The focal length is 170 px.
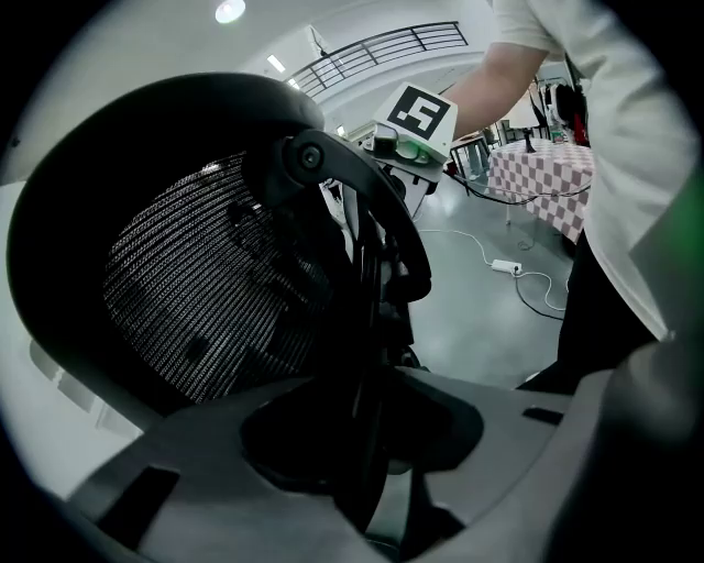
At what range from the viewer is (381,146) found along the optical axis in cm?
16.7

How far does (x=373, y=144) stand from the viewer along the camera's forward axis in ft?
0.55

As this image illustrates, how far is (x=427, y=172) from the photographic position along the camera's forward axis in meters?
0.18

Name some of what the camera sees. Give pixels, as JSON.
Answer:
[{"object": "mesh backrest", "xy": [210, 296]}]

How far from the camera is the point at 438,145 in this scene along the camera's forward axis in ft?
0.47

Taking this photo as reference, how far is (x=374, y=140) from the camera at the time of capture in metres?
0.16

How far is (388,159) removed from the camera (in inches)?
7.28

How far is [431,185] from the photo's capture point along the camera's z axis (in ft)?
0.63
